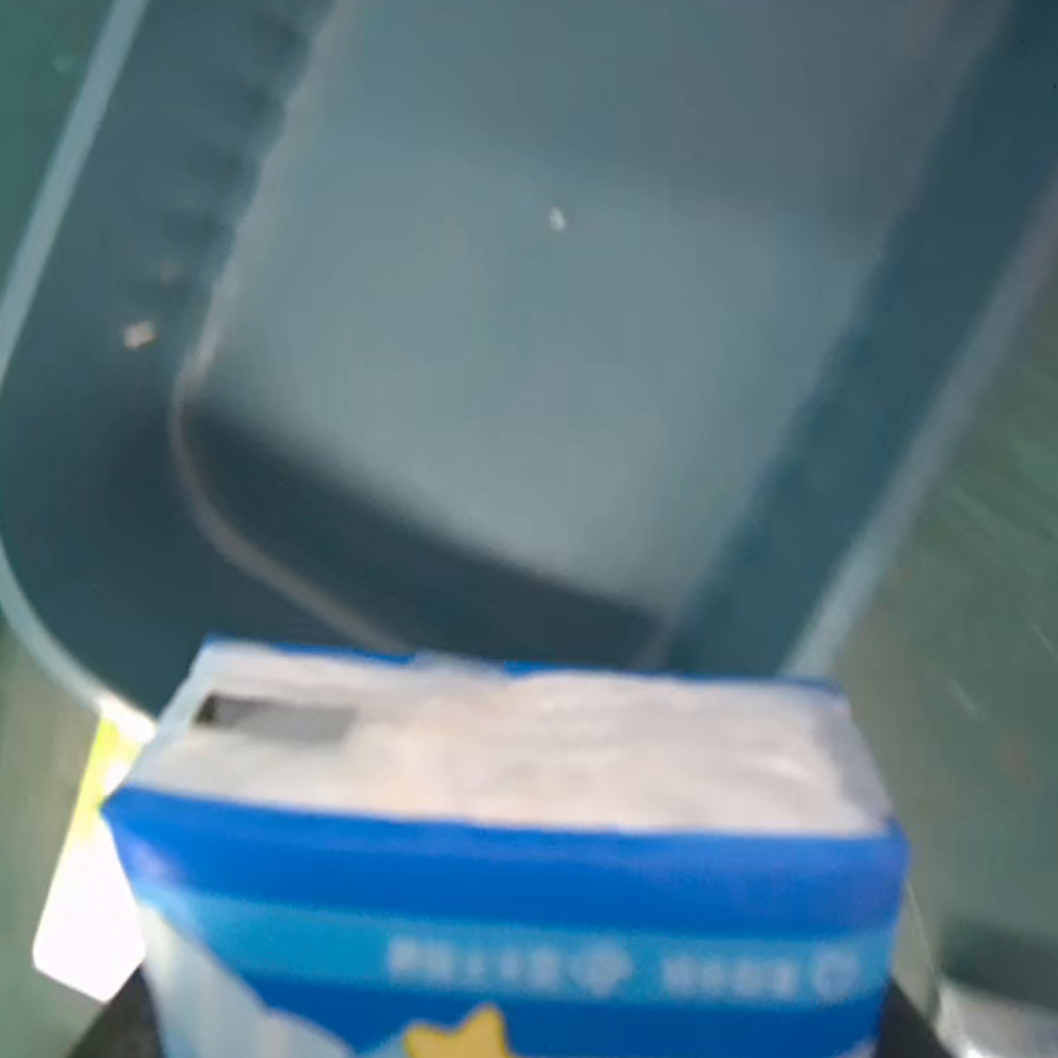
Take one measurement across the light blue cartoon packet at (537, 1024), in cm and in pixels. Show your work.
Actual span ~ 4.5 cm
Endpoints: (161, 1024), (875, 1024)
Span in the image = 875 - 161 = 714 px
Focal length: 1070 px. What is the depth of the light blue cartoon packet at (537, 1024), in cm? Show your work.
Distance = focal length * actual span / span in the image = 1070 * 4.5 / 714 = 6.7 cm
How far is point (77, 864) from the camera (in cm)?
25.9
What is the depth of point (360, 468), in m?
0.259
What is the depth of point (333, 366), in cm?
25.8
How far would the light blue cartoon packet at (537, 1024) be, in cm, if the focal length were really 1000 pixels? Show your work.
Distance = focal length * actual span / span in the image = 1000 * 4.5 / 714 = 6.3 cm
